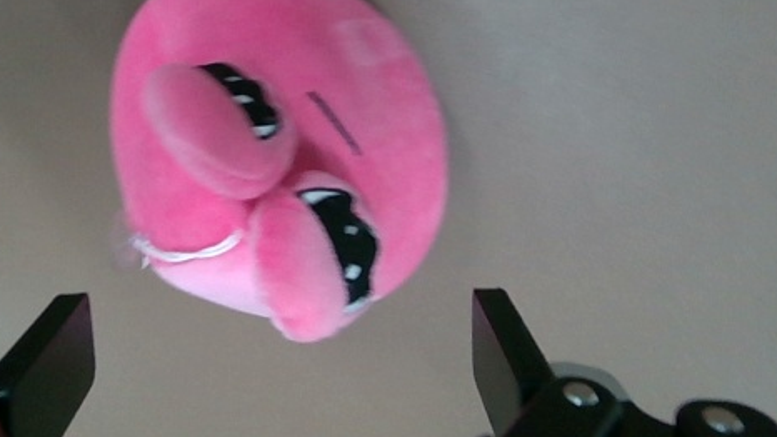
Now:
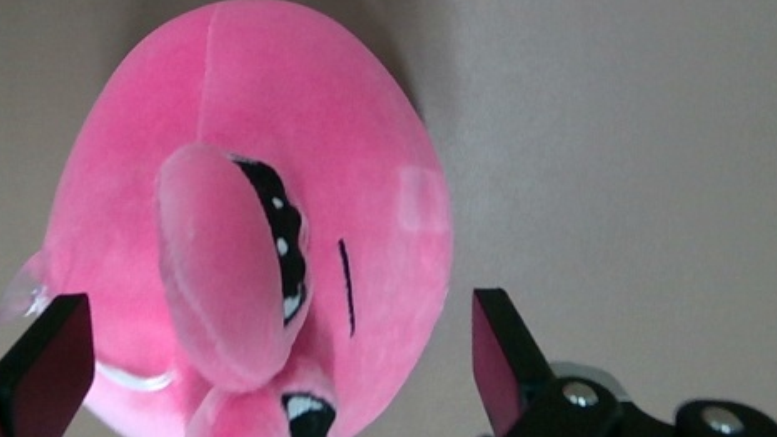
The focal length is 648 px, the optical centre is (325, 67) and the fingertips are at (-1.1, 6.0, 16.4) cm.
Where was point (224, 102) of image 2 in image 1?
[181, 44]
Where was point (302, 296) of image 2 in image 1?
[277, 126]
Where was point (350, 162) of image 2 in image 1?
[290, 37]
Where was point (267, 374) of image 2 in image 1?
[263, 172]
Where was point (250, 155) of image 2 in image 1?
[209, 62]
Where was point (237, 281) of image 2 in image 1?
[202, 118]
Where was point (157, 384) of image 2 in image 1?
[228, 240]
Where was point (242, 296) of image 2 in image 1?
[210, 125]
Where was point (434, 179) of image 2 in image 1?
[373, 23]
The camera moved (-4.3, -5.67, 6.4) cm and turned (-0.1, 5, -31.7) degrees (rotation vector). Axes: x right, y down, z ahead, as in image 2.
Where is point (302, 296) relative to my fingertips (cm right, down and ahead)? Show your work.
In image 1: (277, 126)
Lens distortion: small
Without the rotation = (277, 126) rotated by (0.1, -5, 31.7) degrees = (199, 76)
Parallax in y = 76 - 296 = -220 px
Pixels from centre = 76 - 67 = 9 px
Depth = (focal length × move down - pixels from centre × move ahead) / parallax = (648 × (-5.67) - 9 × 6.4) / (-220) = (-3674.16 - 57.6) / (-220) = -3731.76 / (-220) = 17.0 cm
Right of the camera = (x - centre x) × depth / focal length = (302 - 325) × 17.0 / 648 = -0.6 cm
Down from the camera = (y - centre y) × depth / focal length = (296 - 67) × 17.0 / 648 = 6.0 cm
Offset = (right, down, depth) - fingertips = (-0.6, 6.0, 17.0) - (-1.1, 6.0, 16.4) = (0.5, 0.0, 0.6) cm
Would closing now pinch that exact spot? maybe
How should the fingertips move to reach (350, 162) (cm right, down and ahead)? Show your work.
In image 1: (290, 37)
Lens distortion: small
Without the rotation = (290, 37) rotated by (0.1, -5, 31.7) degrees = (257, 6)
Parallax in y = 6 - 162 = -156 px
Pixels from centre = 6 - 67 = -61 px
Depth = (focal length × move down - pixels from centre × move ahead) / parallax = (648 × (-5.67) - (-61) × 6.4) / (-156) = (-3674.16 - (-390.4)) / (-156) = -3283.76 / (-156) = 21.0 cm
Right of the camera = (x - centre x) × depth / focal length = (350 - 325) × 21.0 / 648 = 0.8 cm
Down from the camera = (y - centre y) × depth / focal length = (162 - 67) × 21.0 / 648 = 3.1 cm
Offset = (right, down, depth) - fingertips = (0.8, 3.1, 21.0) - (-1.1, 6.0, 16.4) = (1.9, -2.9, 4.6) cm
Would closing now pinch that exact spot? no
